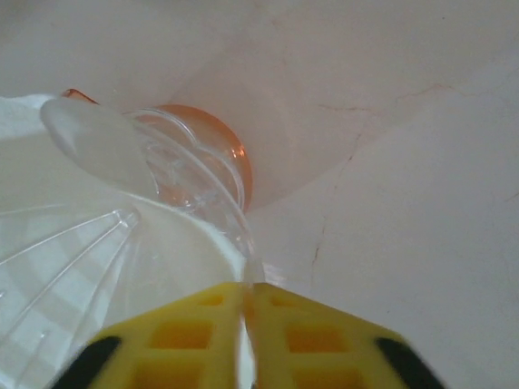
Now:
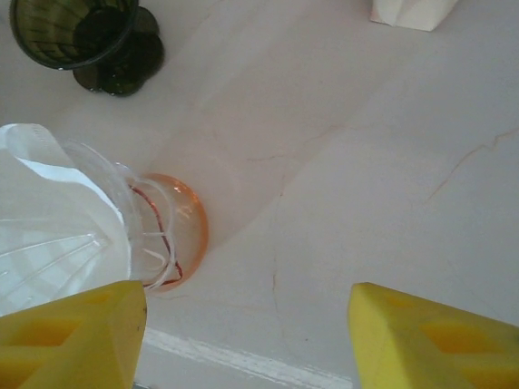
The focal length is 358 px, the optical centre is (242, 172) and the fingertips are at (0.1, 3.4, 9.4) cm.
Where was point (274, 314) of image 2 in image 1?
[307, 287]
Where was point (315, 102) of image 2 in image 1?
[426, 46]
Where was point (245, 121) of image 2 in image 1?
[329, 50]
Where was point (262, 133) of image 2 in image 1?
[347, 73]
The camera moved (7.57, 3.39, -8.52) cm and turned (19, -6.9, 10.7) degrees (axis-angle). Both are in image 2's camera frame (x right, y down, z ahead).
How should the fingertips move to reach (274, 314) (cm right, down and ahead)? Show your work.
In image 1: (307, 287)
Lens distortion: small
Without the rotation = (307, 287) rotated by (-19, 6.9, -10.7) degrees = (408, 424)
Shift in x = 408 - 274 = 134 px
Pixels from centre = 408 - 242 = 166 px
Depth = (focal length · move right - pixels from centre · move ahead) / shift = (358 · 7.57 - 166 · (-8.52)) / 134 = (2710.06 - (-1414.32)) / 134 = 4124.38 / 134 = 30.8 cm
Right of the camera = (x - centre x) · depth / focal length = (274 - 242) · 30.8 / 358 = 2.8 cm
Down from the camera = (y - centre y) · depth / focal length = (314 - 172) · 30.8 / 358 = 12.2 cm
Offset = (right, down, depth) - fingertips = (2.8, 12.2, 30.8) - (0.1, 3.4, 9.4) = (2.7, 8.8, 21.4) cm
If I closed now, would that point be between the fingertips? no
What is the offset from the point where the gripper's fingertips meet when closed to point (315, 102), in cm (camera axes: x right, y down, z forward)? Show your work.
In image 1: (426, 46)
Lens distortion: small
Without the rotation = (426, 46) rotated by (-19, 6.9, -10.7) degrees = (452, 130)
Shift in x = 452 - 315 = 137 px
Pixels from centre = 452 - 242 = 210 px
Depth = (focal length · move right - pixels from centre · move ahead) / shift = (358 · 7.57 - 210 · (-8.52)) / 137 = (2710.06 - (-1789.2)) / 137 = 4499.26 / 137 = 32.8 cm
Right of the camera = (x - centre x) · depth / focal length = (315 - 242) · 32.8 / 358 = 6.7 cm
Down from the camera = (y - centre y) · depth / focal length = (102 - 172) · 32.8 / 358 = -6.4 cm
Offset = (right, down, depth) - fingertips = (6.7, -6.4, 32.8) - (0.1, 3.4, 9.4) = (6.6, -9.8, 23.4) cm
If I closed now, would that point be between the fingertips? no
